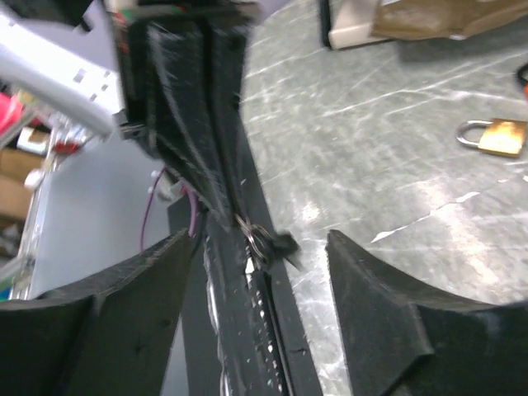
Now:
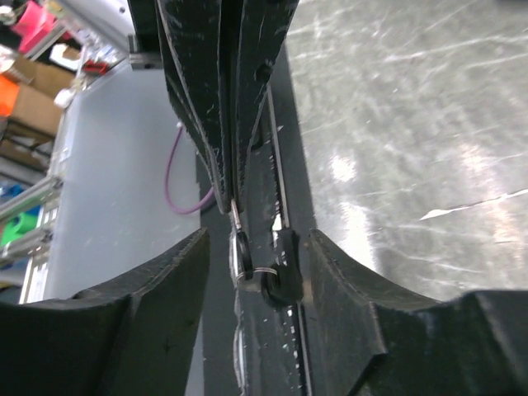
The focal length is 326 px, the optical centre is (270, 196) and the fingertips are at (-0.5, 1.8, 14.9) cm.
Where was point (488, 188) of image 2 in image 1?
[419, 208]
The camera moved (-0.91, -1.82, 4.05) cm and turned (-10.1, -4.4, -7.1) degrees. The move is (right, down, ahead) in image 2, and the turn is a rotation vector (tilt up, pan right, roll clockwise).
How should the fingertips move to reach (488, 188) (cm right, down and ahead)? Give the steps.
Match in image 1: (419, 208)
Lens distortion: small
With the camera's turn undone = (419, 208) rotated by (10.1, 4.4, 7.1) degrees = (452, 171)
Disparity in x = 452 - 488 = -36 px
Pixels from centre = 452 - 270 = 182 px
Depth = (focal length * move right - pixels from centre * move ahead) / disparity = (326 * (-0.91) - 182 * 4.05) / (-36) = (-296.66 - 737.1) / (-36) = -1033.76 / (-36) = 28.7 cm
Right of the camera ~ 19.6 cm
Down from the camera ~ -0.7 cm
From the fingertips = (right, down, depth) - fingertips = (19.6, -0.7, 28.7) - (-0.5, 1.8, 14.9) = (20.1, -2.5, 13.8) cm
Is that point where the fingertips would close? no
